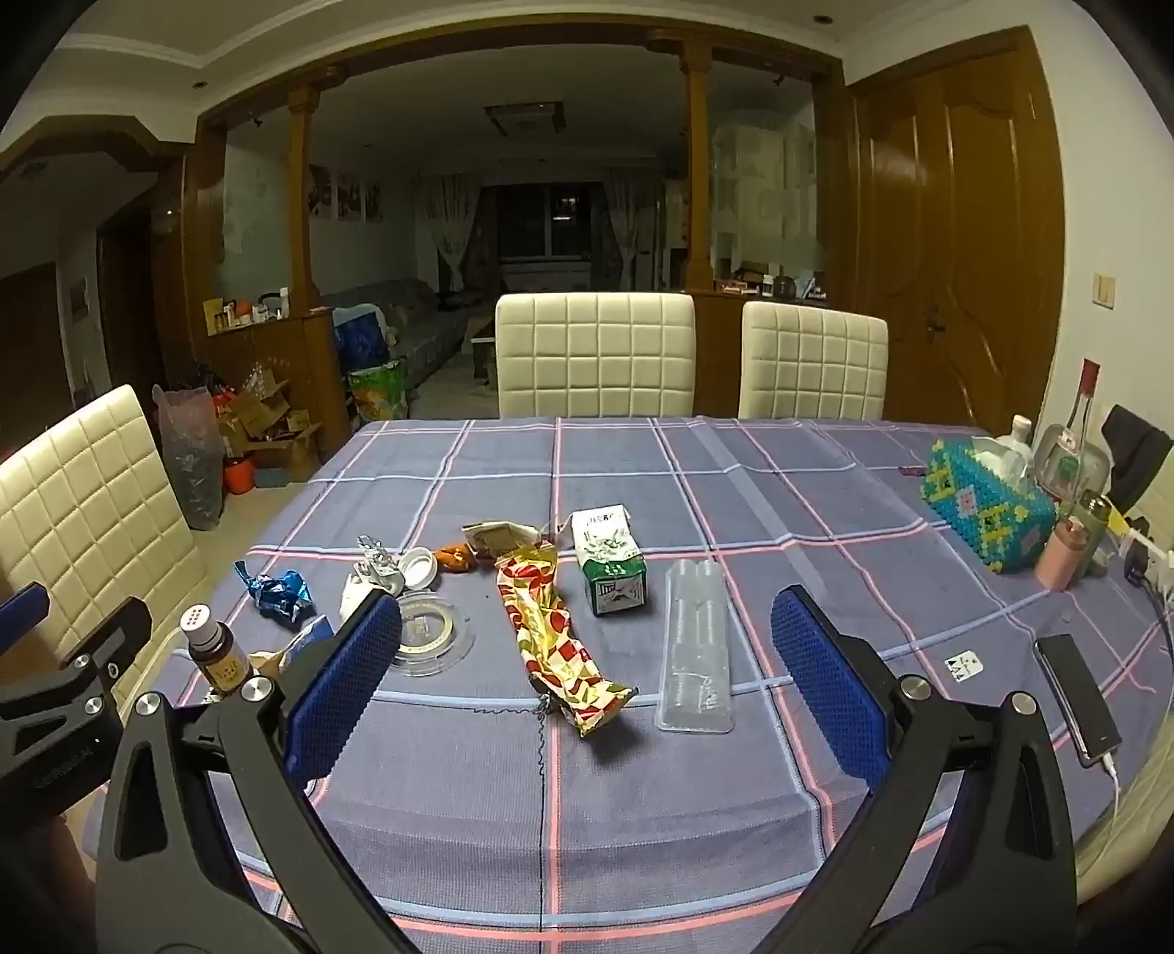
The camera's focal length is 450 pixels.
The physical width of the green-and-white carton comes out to 52 millimetres.
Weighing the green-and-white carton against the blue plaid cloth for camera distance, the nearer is the blue plaid cloth.
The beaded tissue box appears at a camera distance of 447 millimetres.
